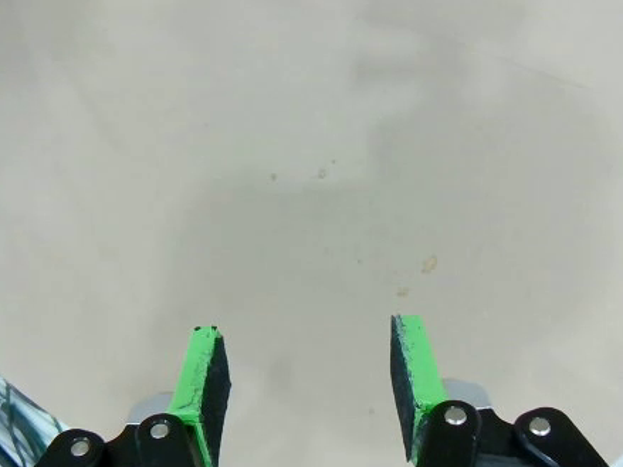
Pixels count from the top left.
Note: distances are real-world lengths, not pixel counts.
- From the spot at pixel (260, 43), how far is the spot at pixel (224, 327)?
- Approximately 17.4cm
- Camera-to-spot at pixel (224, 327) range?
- Approximately 32.1cm
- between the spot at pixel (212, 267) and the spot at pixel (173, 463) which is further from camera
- The spot at pixel (212, 267)
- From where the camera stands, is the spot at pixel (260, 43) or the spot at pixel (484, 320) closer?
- The spot at pixel (260, 43)
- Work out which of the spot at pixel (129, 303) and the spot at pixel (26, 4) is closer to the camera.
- The spot at pixel (26, 4)
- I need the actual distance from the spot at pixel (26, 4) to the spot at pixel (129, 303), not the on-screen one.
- Approximately 20.4cm
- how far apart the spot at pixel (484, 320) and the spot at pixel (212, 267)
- Approximately 16.9cm
